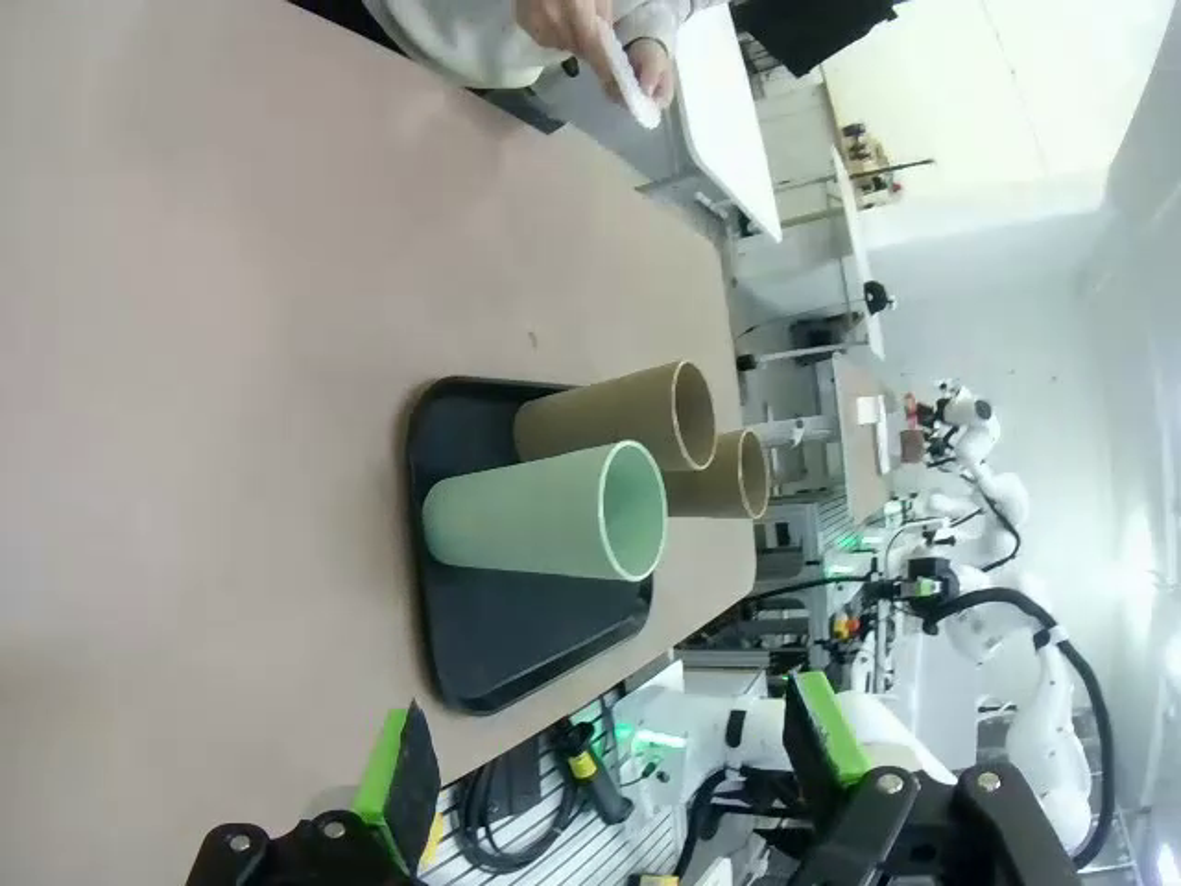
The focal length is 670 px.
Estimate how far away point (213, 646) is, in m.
0.322
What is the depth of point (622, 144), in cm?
282.4
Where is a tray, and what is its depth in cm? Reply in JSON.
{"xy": [506, 632], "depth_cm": 53.7}
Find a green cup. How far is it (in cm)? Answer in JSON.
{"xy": [584, 512], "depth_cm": 38.3}
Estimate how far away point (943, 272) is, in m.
4.050
